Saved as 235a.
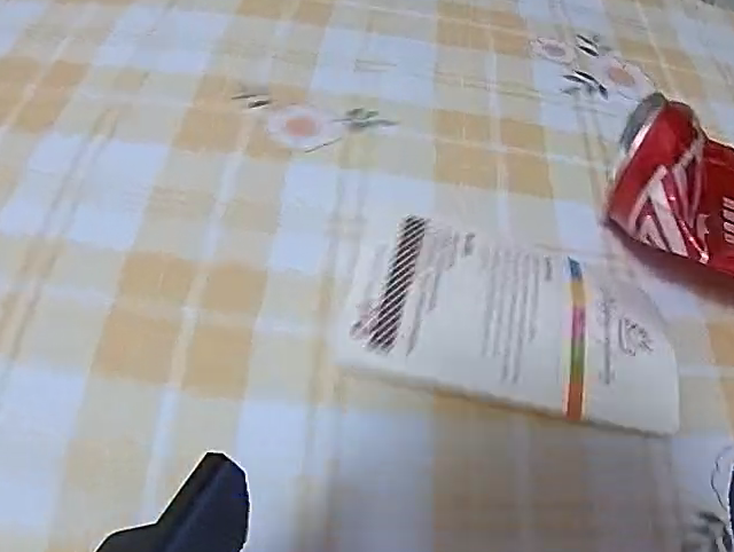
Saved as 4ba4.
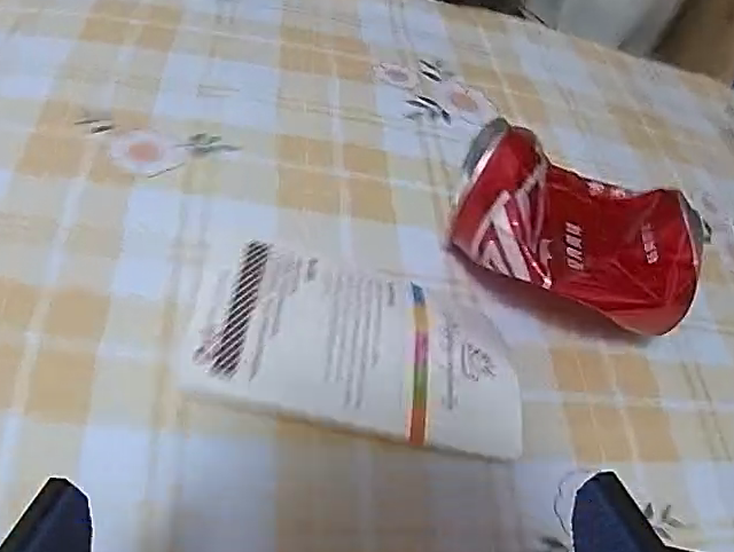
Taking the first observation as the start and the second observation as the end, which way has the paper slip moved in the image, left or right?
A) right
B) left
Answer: B
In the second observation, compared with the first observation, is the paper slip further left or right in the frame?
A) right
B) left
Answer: B
